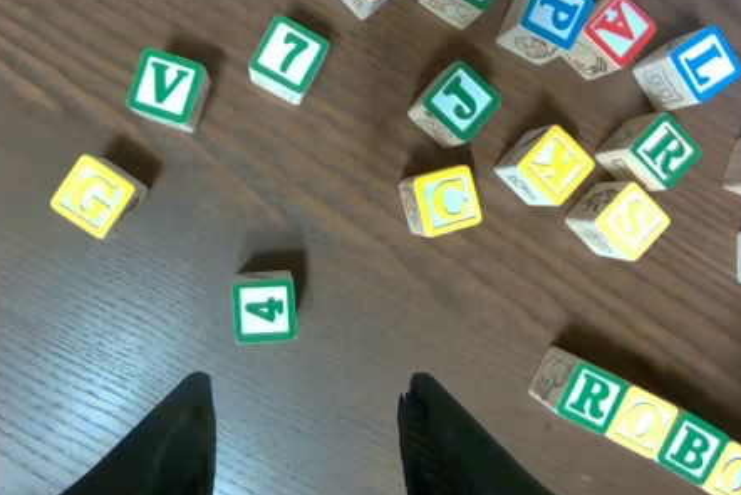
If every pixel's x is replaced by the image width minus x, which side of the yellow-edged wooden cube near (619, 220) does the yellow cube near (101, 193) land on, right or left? right
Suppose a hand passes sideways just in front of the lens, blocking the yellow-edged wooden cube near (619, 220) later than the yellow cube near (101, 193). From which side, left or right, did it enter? left
